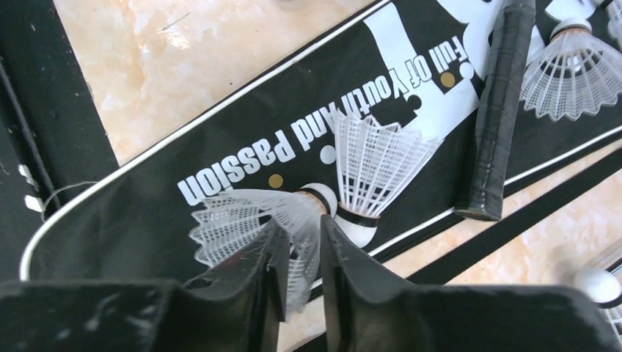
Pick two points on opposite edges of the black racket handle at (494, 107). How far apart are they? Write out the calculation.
Real size ≈ 2.5 cm
Edge pixels: (479, 105), (516, 111)
Size in pixels = √((516 - 479)² + (111 - 105)²) = 37 px
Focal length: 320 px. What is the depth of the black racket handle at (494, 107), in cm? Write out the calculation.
Depth = focal length · real size / size in pixels = 320 · 2.5 / 37 = 21.6 cm
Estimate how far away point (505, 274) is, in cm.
25.7
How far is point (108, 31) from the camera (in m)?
0.184
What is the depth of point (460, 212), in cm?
21.8
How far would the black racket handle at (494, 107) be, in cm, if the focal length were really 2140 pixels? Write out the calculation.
Depth = focal length · real size / size in pixels = 2140 · 2.5 / 37 = 144.6 cm
